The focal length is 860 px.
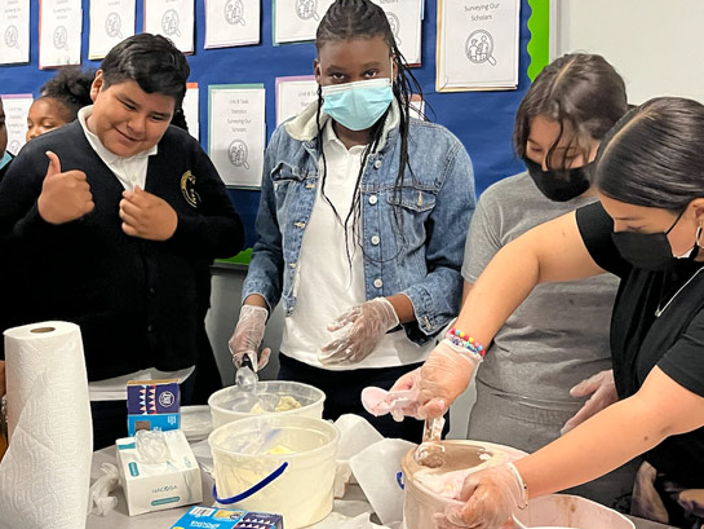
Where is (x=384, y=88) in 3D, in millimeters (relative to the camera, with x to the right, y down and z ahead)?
(73, -399, 1947)

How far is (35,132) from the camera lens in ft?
9.49

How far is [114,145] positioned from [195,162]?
0.85ft

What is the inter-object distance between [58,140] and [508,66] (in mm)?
1158

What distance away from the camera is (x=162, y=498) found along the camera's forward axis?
4.94 feet

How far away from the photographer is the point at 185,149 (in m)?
2.27

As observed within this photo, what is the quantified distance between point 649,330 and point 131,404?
3.23 ft

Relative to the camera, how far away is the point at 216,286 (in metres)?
2.94

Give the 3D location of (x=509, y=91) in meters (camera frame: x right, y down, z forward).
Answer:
(0.42, -0.46, 2.27)

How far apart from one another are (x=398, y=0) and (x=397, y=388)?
4.34 feet

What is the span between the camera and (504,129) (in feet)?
7.56

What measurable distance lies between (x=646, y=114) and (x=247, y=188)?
1773 millimetres

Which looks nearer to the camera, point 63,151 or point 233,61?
point 63,151

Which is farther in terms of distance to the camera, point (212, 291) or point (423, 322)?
point (212, 291)

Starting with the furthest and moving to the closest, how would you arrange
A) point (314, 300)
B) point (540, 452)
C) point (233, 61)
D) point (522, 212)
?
point (233, 61), point (314, 300), point (522, 212), point (540, 452)

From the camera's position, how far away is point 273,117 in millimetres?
2719

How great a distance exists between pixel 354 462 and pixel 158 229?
852 millimetres

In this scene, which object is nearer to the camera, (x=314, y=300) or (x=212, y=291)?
(x=314, y=300)

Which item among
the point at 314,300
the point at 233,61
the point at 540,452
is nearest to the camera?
the point at 540,452

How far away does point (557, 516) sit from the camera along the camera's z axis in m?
1.33

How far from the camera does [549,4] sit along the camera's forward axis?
7.11 ft

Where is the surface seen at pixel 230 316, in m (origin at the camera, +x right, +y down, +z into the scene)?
(-0.41, 0.18, 2.92)

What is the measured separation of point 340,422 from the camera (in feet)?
5.46
